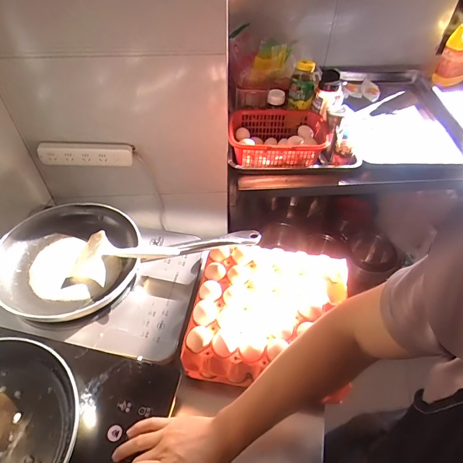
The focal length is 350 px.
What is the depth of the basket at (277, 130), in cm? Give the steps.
Opposite edges: (228, 137), (330, 137)
Physical size ≈ 30.3 cm
Size in pixels = 330 - 228 = 102 px
Depth = focal length · physical size / size in pixels = 350 · 30.3 / 102 = 104.0 cm
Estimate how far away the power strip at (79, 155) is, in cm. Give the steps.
Opposite edges: (37, 153), (133, 155)
Physical size ≈ 24.9 cm
Size in pixels = √((133 - 37)² + (155 - 153)²) = 96 px
Depth = focal length · physical size / size in pixels = 350 · 24.9 / 96 = 90.8 cm
